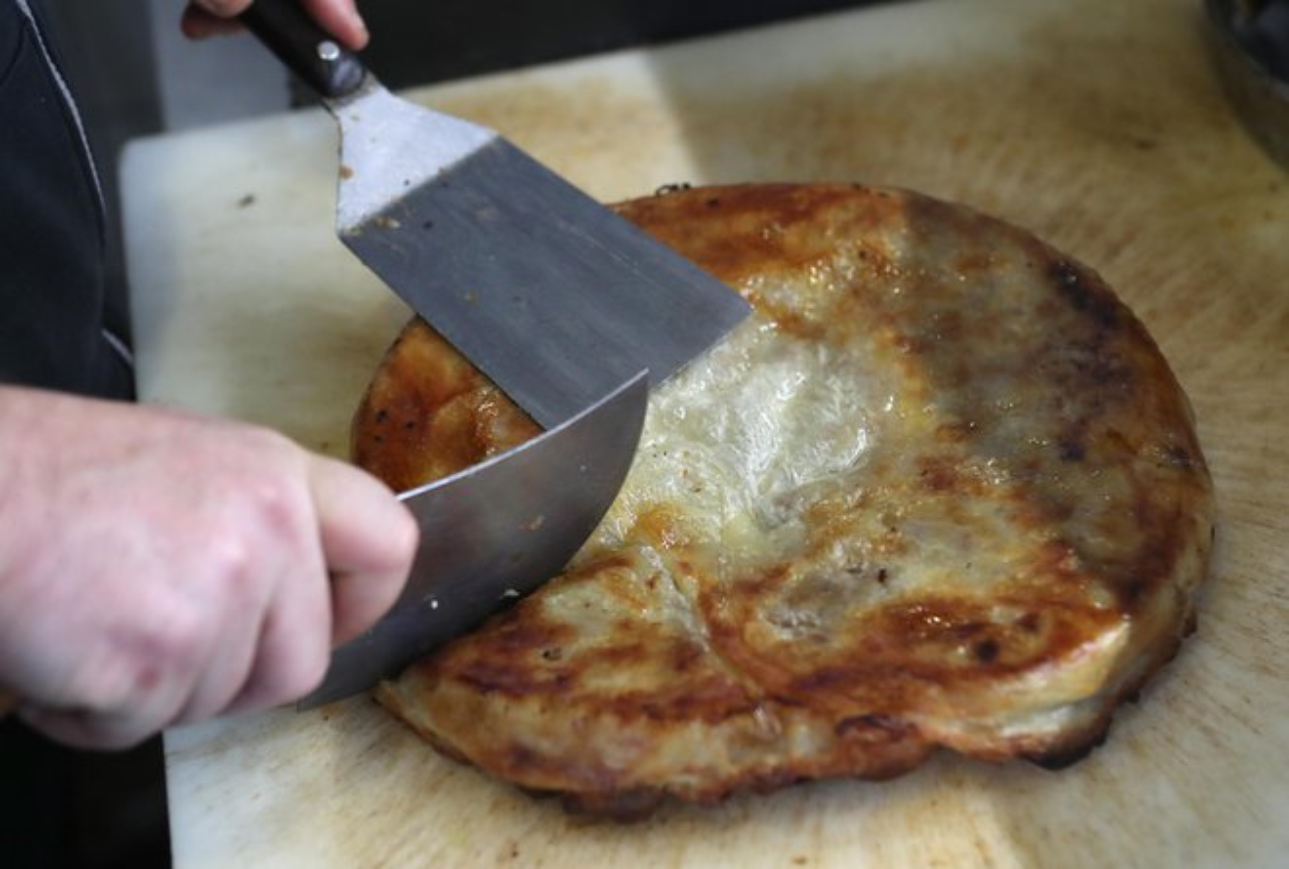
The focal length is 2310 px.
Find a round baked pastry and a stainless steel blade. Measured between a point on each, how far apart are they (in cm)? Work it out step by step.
Round baked pastry: at (829, 514), depth: about 80.3 cm
Stainless steel blade: at (516, 260), depth: about 87.1 cm
Offset across the image: about 14.6 cm
Depth offset = 87.1 - 80.3 = 6.8 cm
Distance = sqrt(offset across the image^2 + depth offset^2) = sqrt(14.6^2 + 6.8^2) = 16.1 cm
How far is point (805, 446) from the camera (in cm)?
83.7
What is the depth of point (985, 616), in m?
0.754
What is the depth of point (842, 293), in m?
0.874
